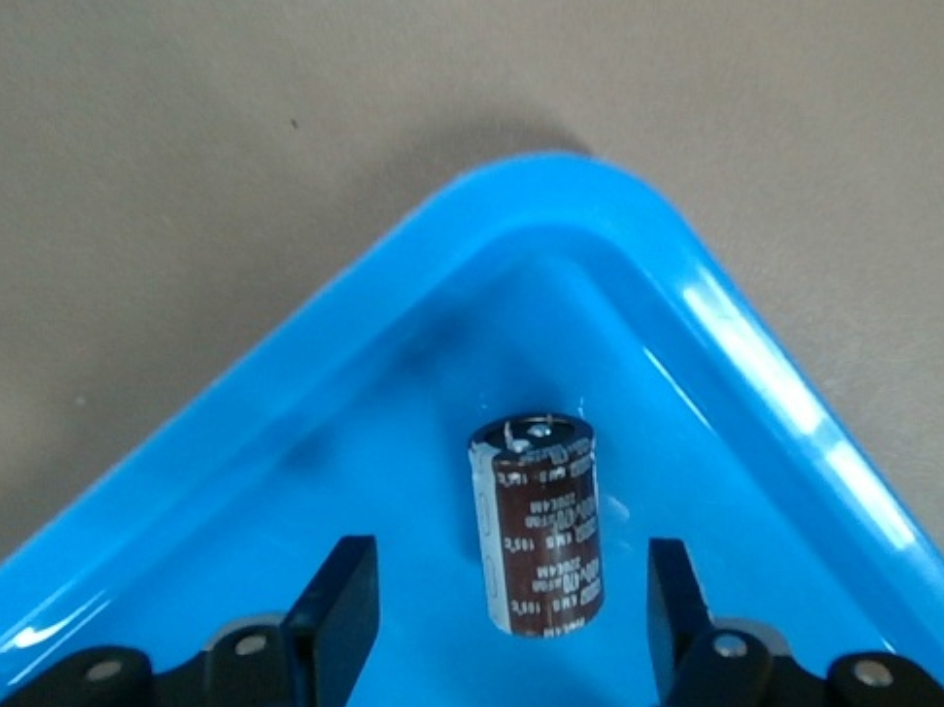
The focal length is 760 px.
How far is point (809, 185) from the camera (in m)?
0.19
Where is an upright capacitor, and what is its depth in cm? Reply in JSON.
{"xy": [542, 521], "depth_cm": 16.8}
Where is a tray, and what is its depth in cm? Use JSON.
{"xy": [766, 366], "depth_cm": 16.3}
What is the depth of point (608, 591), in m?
0.21
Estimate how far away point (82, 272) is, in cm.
18.4
